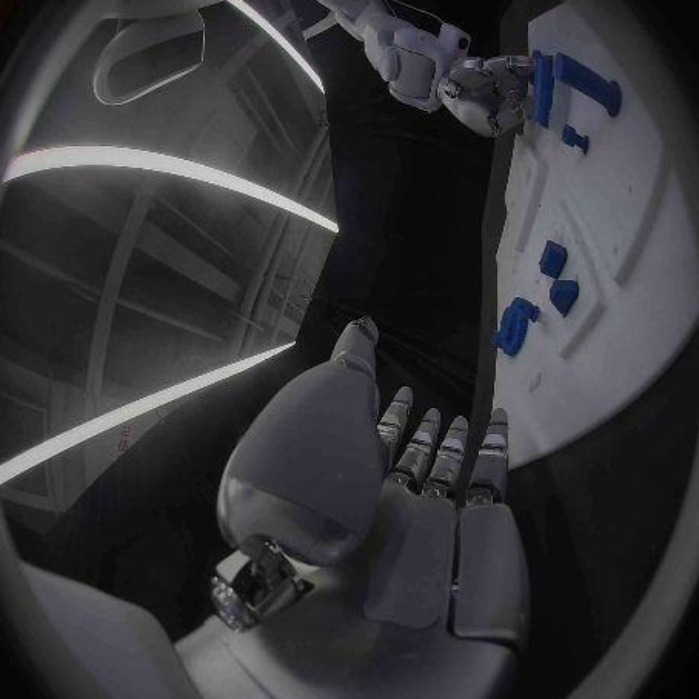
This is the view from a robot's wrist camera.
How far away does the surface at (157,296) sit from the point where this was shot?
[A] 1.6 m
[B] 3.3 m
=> A
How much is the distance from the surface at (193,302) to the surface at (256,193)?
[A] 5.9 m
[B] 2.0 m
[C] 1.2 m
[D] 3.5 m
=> C
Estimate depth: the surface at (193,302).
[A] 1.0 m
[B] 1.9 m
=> B
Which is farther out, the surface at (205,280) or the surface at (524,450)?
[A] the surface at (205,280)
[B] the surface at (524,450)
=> A
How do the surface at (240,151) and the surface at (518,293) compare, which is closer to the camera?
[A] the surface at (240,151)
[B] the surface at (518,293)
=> B
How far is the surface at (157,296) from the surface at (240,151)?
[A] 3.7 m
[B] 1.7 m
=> B
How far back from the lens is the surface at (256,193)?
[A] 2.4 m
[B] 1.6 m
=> B
